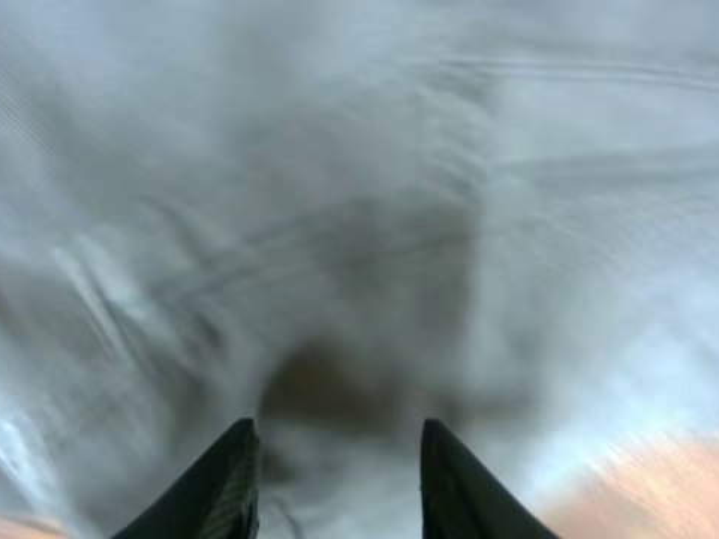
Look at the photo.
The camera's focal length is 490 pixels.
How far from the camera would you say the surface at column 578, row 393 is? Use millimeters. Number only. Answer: 114
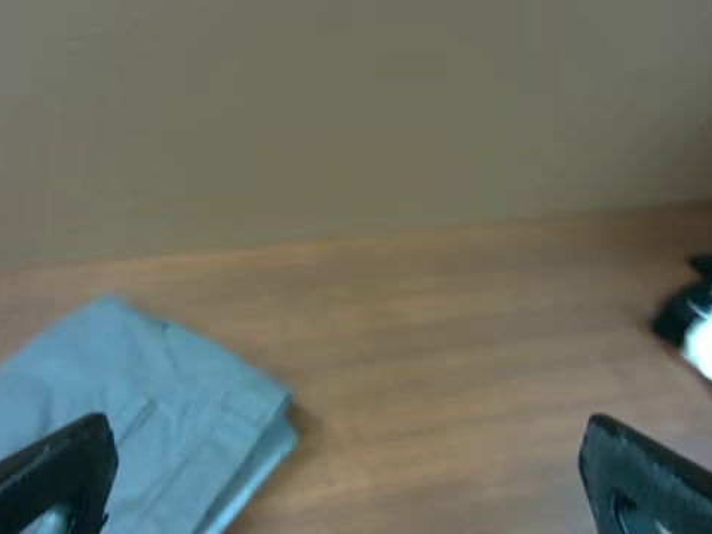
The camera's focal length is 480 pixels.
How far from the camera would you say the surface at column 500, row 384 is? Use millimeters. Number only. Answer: 563
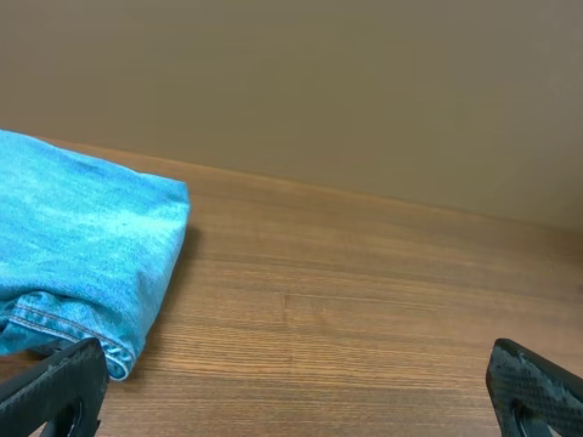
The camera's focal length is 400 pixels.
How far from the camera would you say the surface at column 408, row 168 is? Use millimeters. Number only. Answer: 645
